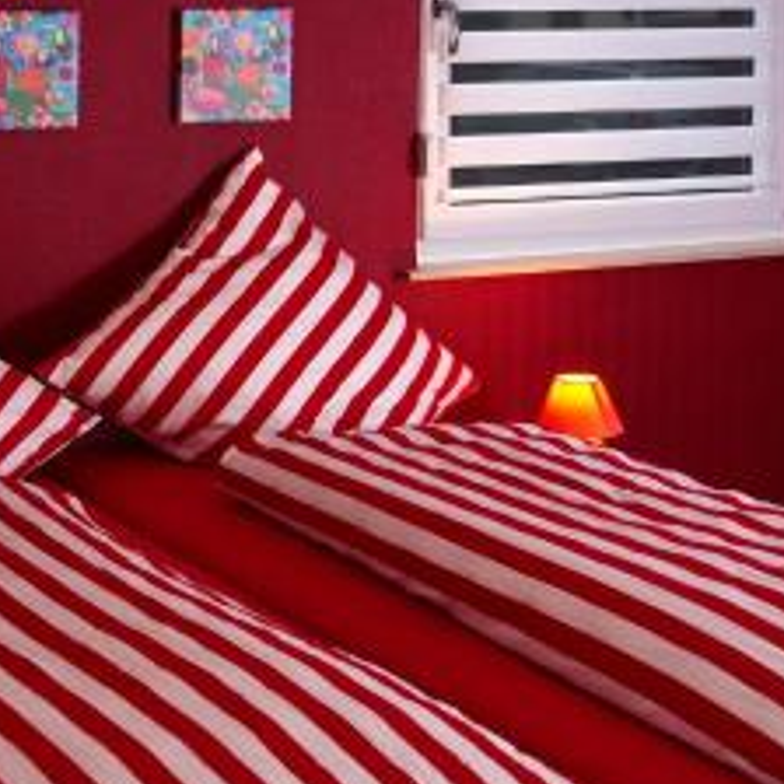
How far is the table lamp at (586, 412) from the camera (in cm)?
448.0
